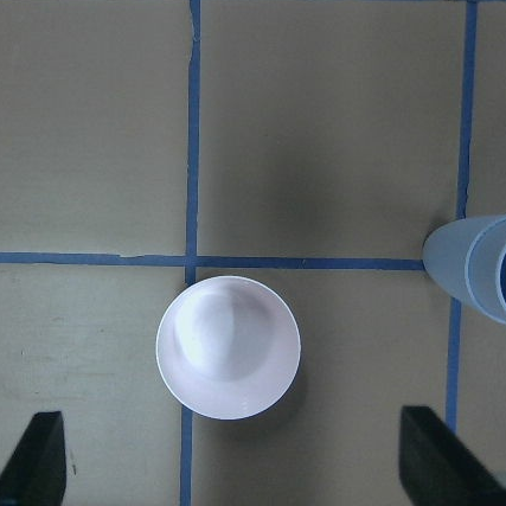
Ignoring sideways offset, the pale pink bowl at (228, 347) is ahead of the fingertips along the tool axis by 12.5 inches.
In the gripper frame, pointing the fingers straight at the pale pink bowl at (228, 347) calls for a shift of 0.9 inches right and 3.5 inches down.
